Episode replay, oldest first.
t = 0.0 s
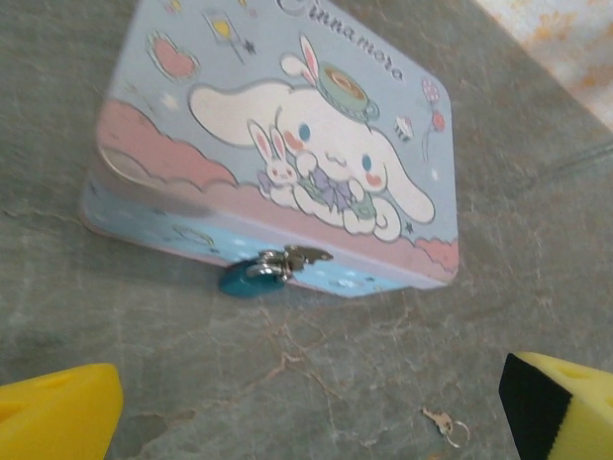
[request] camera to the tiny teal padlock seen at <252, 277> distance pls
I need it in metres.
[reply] 0.185 m, roughly.
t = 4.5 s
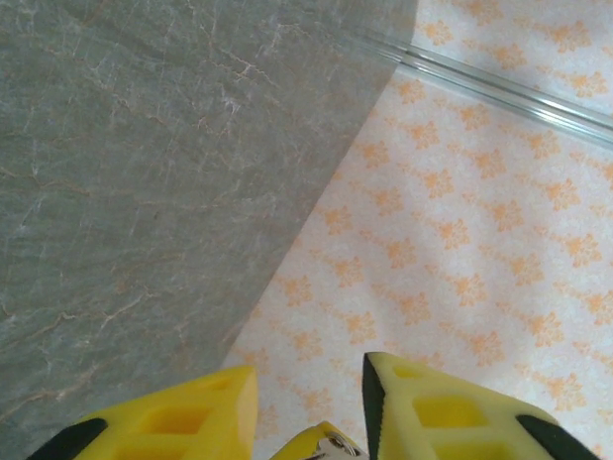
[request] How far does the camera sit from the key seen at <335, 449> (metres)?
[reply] Its depth is about 0.097 m.
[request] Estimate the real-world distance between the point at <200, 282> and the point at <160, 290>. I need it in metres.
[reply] roughly 0.063 m
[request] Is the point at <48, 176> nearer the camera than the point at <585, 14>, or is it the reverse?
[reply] Looks like the point at <48, 176>.
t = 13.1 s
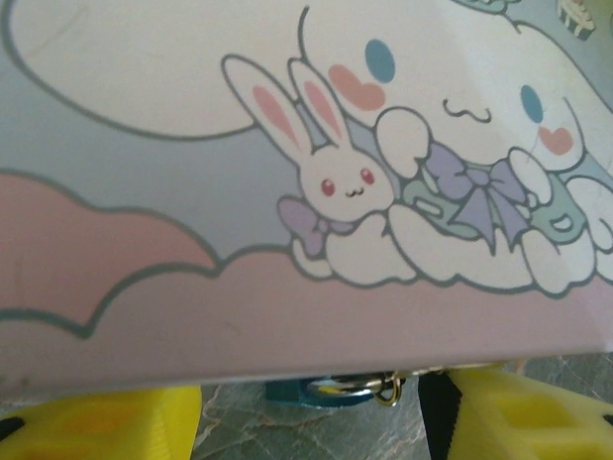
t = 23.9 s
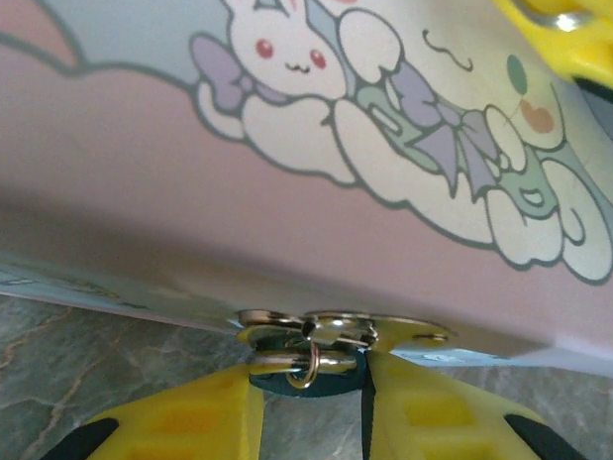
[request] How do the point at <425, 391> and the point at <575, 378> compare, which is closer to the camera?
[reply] The point at <425, 391> is in front.
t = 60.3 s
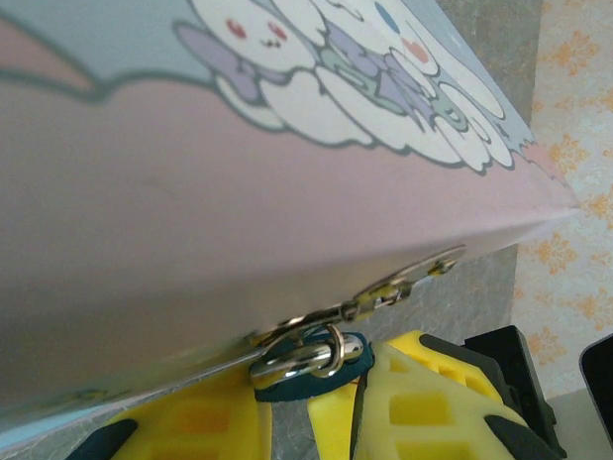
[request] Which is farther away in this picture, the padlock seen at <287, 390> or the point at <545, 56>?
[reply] The point at <545, 56> is further away.
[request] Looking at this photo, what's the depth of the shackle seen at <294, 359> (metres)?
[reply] 0.071 m from the camera.
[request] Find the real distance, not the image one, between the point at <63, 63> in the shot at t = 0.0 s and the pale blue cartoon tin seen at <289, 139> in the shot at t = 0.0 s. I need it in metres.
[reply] Approximately 0.123 m.
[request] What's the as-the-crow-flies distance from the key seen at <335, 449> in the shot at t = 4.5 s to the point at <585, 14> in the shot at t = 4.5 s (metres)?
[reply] It's about 0.641 m.
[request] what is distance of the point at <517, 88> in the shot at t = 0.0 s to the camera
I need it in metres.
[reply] Maybe 0.502 m.
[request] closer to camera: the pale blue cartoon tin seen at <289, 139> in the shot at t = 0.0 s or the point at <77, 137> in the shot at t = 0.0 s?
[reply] The pale blue cartoon tin seen at <289, 139> in the shot at t = 0.0 s is the nearer one.
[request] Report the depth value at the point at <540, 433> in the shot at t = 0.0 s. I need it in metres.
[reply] Maybe 0.080 m.
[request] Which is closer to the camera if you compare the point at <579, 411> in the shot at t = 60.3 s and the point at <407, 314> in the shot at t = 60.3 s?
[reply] The point at <579, 411> in the shot at t = 60.3 s is closest.
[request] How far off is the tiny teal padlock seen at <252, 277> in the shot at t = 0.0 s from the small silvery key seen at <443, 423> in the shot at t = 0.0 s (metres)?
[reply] That's roughly 0.184 m.
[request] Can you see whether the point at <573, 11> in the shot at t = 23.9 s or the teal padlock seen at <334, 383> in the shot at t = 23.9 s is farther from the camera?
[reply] The teal padlock seen at <334, 383> in the shot at t = 23.9 s, I'd say.
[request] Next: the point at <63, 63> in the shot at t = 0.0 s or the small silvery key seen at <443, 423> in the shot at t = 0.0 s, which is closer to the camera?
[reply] The point at <63, 63> in the shot at t = 0.0 s, by the look of it.
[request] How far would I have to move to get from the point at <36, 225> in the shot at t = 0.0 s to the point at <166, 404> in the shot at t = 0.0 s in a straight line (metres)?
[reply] It comes to 0.096 m.
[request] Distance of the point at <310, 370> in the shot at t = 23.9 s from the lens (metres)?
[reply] 0.068 m.
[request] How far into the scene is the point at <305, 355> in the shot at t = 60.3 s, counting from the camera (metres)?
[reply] That's 0.071 m.
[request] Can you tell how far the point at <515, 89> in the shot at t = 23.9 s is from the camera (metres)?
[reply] 0.060 m or so.
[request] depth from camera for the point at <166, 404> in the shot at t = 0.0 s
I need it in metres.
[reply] I'd estimate 0.174 m.
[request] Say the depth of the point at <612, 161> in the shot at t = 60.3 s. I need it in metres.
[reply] I'd say 0.521 m.
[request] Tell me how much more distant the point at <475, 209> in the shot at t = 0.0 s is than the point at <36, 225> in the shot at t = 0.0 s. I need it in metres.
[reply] Around 0.203 m deeper.
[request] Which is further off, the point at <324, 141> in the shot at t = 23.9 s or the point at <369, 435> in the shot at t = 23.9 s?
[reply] The point at <369, 435> in the shot at t = 23.9 s is deeper.
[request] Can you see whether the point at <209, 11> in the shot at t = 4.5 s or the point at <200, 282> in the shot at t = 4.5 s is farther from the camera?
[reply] The farther one is the point at <200, 282> in the shot at t = 4.5 s.
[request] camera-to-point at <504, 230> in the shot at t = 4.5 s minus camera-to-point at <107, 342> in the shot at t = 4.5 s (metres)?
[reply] The point at <504, 230> in the shot at t = 4.5 s sits 0.337 m further back.
